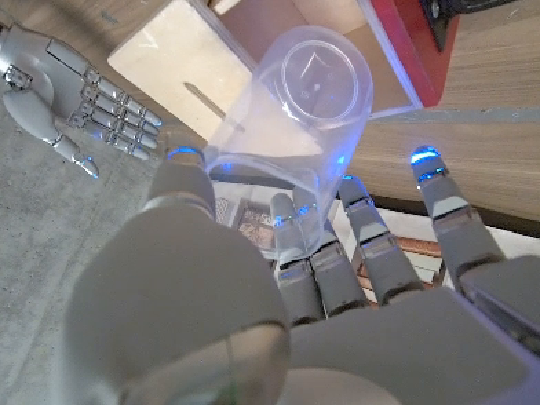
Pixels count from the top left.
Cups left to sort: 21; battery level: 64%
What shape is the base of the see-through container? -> The base of the see-through container is round.
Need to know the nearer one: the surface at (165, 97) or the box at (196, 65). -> box at (196, 65)
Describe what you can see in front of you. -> A grey robotic hand with glowing blue fingertips is in the foreground, by a clear plastic cup. Behind it are pale wooden items, one with a red side, on a wood-grain surface. Another robotic hand is at the upper left, over a grey speckled floor.
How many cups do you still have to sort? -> I still have 21 cups to sort.
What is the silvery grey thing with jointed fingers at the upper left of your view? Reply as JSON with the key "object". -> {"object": "robotic hand"}
